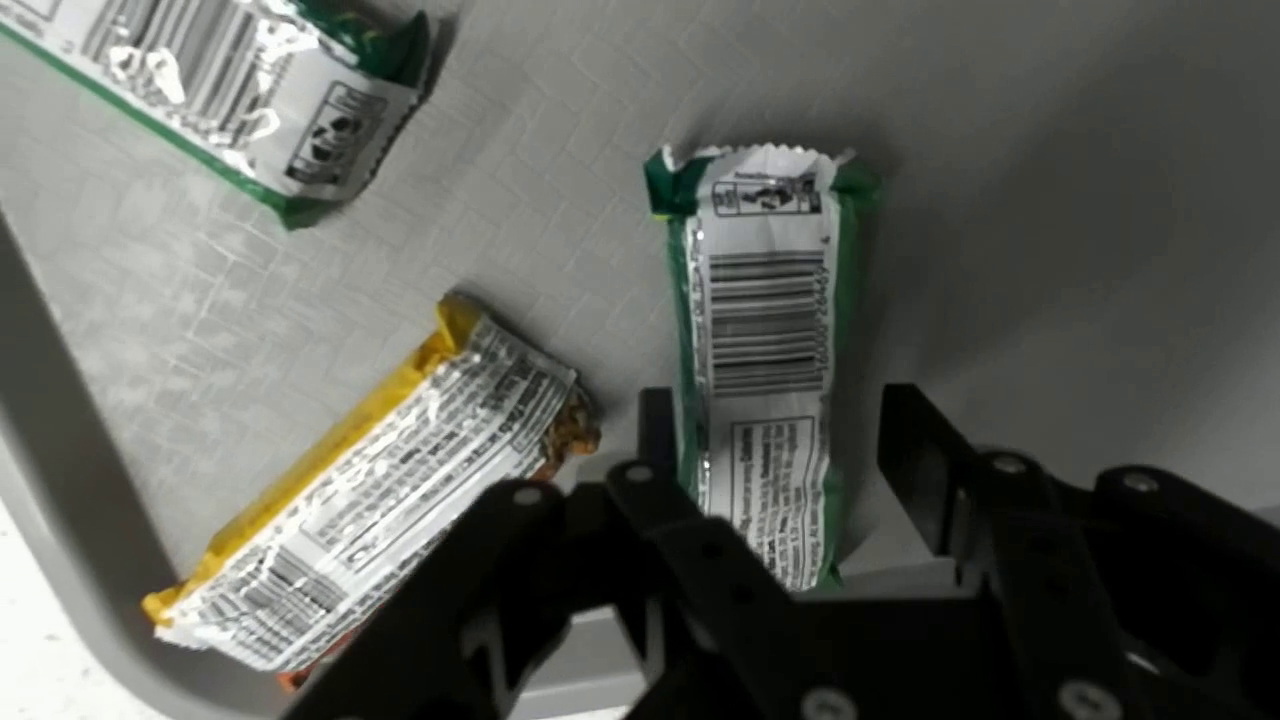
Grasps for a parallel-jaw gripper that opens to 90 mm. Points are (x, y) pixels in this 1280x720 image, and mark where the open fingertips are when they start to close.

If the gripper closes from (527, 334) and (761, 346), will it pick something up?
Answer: No

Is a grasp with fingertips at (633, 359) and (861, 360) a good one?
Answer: Yes

